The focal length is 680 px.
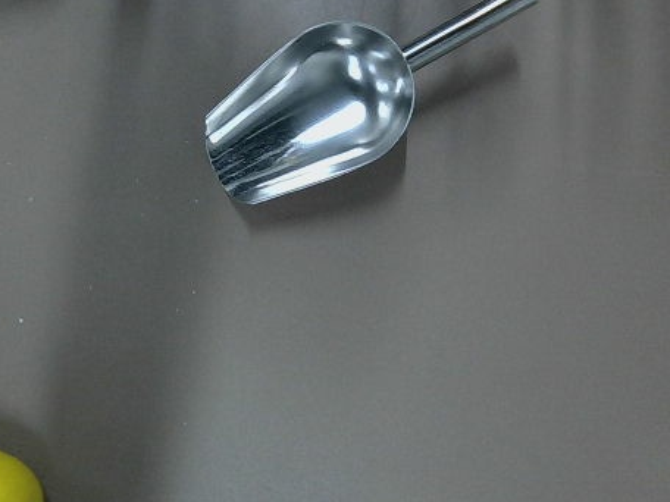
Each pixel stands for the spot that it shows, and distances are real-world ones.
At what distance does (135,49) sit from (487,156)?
0.260m

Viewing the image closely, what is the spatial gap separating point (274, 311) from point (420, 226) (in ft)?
0.383

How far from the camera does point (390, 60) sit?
439 millimetres

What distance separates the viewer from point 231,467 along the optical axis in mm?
453

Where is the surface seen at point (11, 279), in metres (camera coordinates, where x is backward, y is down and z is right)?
(-0.458, 0.020, -0.222)

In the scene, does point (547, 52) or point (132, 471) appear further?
point (547, 52)

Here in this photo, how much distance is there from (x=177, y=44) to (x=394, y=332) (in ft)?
0.834

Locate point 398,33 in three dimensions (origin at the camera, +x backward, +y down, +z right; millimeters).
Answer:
(-483, -157, 46)

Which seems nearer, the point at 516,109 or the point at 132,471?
the point at 132,471

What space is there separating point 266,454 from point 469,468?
0.440ft

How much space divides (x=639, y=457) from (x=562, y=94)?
0.825 ft

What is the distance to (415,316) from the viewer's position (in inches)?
18.36

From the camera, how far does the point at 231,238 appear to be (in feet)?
1.528

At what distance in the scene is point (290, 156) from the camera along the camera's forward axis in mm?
448

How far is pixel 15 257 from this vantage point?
0.459m

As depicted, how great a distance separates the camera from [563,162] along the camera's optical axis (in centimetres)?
47.9

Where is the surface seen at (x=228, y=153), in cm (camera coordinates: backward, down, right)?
(-45.3, -6.6, -7.2)

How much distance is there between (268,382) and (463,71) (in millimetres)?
257

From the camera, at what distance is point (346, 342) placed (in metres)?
0.463

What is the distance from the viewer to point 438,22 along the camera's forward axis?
48.5 cm
